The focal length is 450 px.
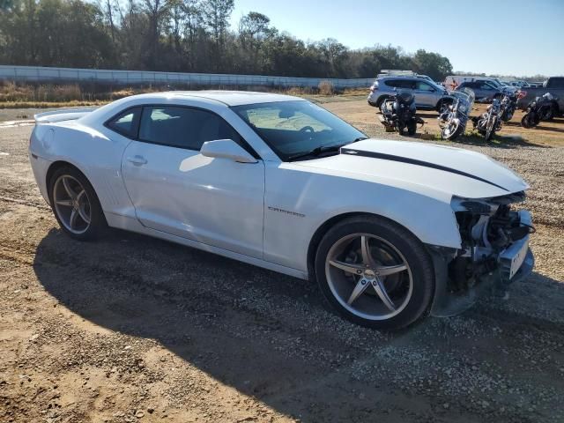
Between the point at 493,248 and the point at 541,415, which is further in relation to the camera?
the point at 493,248

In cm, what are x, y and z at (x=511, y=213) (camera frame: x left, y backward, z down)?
(-172, -337, 2)

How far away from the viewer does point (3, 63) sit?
4788cm

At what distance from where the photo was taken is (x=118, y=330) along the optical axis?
3.01 meters

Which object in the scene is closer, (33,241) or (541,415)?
(541,415)

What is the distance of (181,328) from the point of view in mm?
3029

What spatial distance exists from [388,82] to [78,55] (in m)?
45.1

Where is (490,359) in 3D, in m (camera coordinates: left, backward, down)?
(-1.23, -2.66, 0.87)

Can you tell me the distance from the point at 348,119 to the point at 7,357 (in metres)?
17.1

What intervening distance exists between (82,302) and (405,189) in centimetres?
247

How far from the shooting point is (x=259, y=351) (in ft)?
9.11

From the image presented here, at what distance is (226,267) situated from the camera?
391cm

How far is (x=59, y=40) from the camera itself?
5194 cm

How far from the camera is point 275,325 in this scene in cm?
305

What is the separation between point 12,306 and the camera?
10.9 ft

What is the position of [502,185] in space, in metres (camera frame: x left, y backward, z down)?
(-1.47, -2.99, -0.17)

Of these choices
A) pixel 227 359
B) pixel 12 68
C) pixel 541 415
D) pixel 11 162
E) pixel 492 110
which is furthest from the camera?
pixel 12 68

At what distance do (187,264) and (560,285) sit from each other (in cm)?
307

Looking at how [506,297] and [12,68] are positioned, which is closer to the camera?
[506,297]

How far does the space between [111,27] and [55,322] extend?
217ft

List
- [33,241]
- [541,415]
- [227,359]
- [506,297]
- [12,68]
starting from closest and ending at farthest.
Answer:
1. [541,415]
2. [227,359]
3. [506,297]
4. [33,241]
5. [12,68]

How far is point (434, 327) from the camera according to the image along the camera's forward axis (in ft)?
9.84

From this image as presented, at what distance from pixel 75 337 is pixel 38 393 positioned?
1.71ft
